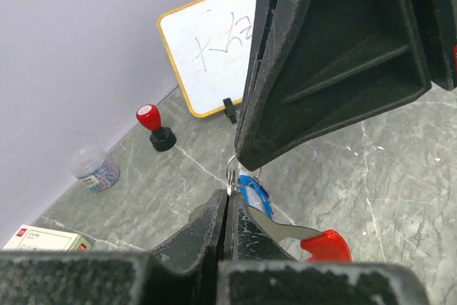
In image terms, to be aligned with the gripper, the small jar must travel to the right.
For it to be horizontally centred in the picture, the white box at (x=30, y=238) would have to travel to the right.
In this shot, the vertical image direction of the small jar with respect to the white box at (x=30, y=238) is up.
